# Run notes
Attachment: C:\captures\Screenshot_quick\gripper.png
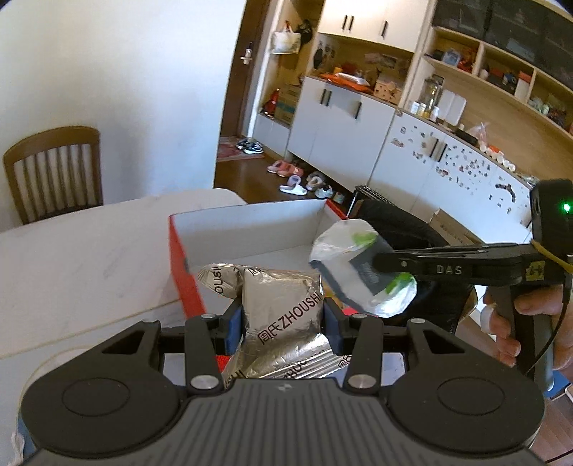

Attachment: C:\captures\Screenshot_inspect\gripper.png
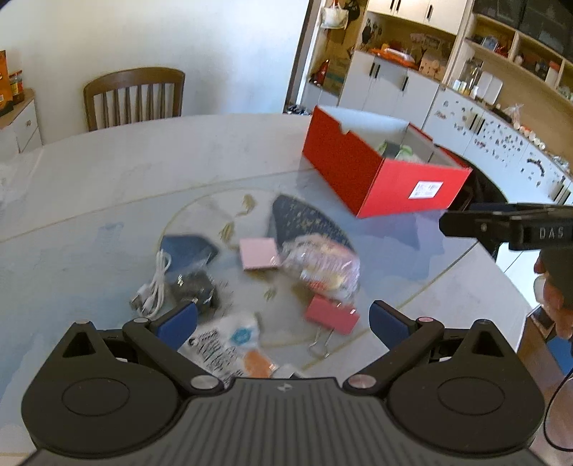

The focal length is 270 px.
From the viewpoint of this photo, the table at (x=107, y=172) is 0.369 meters away.
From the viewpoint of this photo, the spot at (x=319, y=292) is 0.268 meters away.
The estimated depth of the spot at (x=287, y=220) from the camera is 0.372 meters.
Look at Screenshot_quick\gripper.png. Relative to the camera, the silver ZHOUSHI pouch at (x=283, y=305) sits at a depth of 0.141 meters.
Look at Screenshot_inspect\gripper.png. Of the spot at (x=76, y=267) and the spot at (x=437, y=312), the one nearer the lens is the spot at (x=76, y=267).
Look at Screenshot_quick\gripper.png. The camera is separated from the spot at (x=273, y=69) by 2.587 meters.
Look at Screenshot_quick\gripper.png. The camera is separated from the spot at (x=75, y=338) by 0.265 meters.
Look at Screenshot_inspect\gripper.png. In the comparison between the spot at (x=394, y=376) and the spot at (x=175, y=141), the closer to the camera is the spot at (x=394, y=376).
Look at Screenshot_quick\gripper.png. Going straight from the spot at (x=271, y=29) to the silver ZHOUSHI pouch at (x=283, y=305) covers 3.083 meters.
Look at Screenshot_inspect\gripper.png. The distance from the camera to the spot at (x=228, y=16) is 0.876 meters.
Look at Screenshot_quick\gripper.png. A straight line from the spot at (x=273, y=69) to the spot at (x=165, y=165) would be 2.145 meters long.
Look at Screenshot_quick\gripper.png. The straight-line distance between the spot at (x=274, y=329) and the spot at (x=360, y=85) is 2.233 meters.
